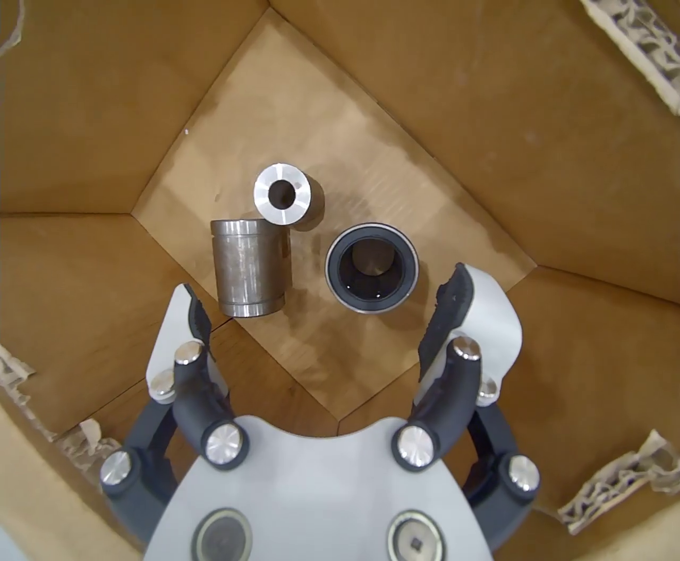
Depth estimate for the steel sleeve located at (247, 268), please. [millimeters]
about 173 millimeters
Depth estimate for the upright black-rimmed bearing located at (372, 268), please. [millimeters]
about 203 millimeters
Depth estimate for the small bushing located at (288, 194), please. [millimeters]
about 170 millimeters
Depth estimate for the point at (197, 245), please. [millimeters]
about 231 millimeters
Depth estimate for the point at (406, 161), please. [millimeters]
about 187 millimeters
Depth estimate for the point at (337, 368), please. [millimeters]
about 229 millimeters
